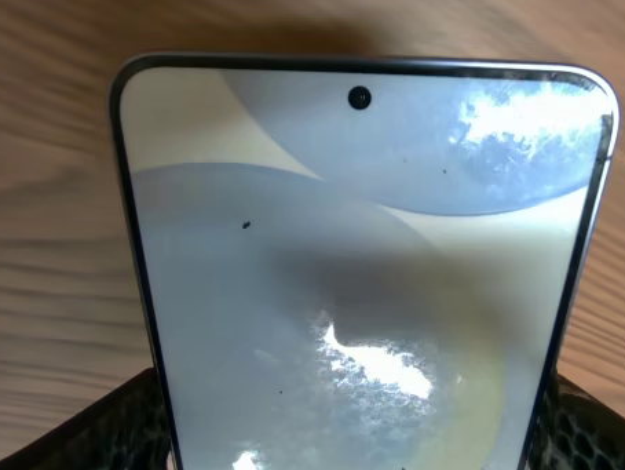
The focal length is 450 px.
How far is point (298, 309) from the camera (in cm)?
7.6
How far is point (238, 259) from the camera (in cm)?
7.3
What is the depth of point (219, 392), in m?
0.08
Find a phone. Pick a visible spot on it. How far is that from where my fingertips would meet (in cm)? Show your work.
Where the fingertips would meet: pixel (356, 393), depth ≈ 9.5 cm
Phone: pixel (364, 193), depth ≈ 6.9 cm
Forward = object depth - fingertip depth = 6.9 - 9.5 = -2.6 cm
Right of the fingertips ≈ 0.1 cm
Down from the fingertips ≈ -4.0 cm
Distance = sqrt(forward^2 + right^2 + down^2) = sqrt((-2.6)^2 + 0.1^2 + (-4.0)^2) = 4.8 cm
